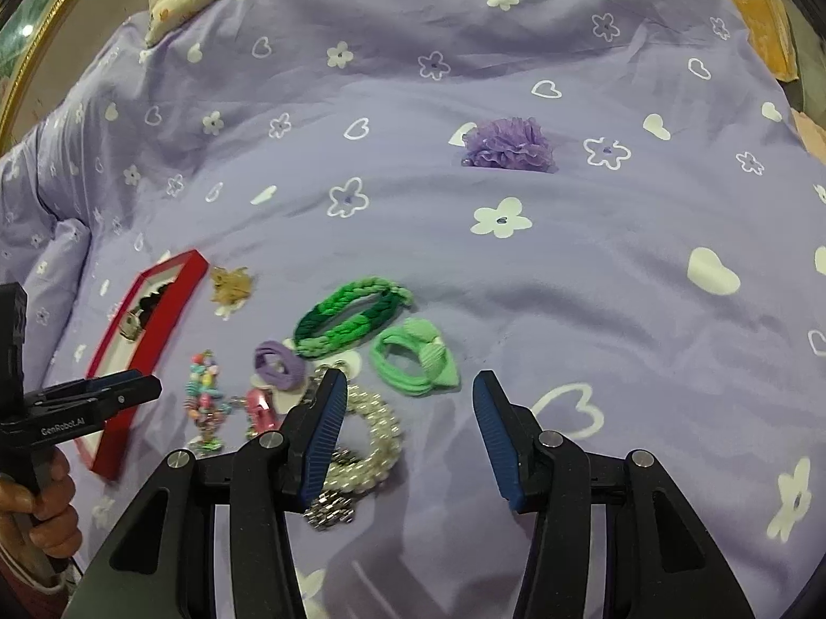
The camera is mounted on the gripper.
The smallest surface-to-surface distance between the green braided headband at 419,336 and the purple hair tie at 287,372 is 1.5 inches.
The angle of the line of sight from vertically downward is 37 deg.
